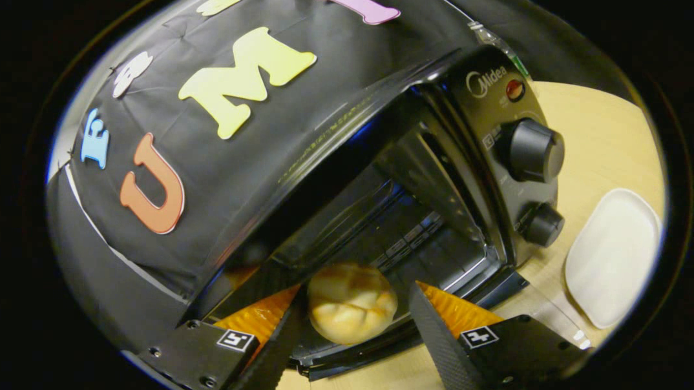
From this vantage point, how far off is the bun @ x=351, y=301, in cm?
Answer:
11.4
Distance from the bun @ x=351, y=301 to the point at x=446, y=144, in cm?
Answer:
11.3
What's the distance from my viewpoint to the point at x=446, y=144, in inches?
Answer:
2.9
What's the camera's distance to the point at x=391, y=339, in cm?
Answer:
14.7
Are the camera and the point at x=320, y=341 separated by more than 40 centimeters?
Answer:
No
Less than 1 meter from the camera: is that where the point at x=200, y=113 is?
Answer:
Yes
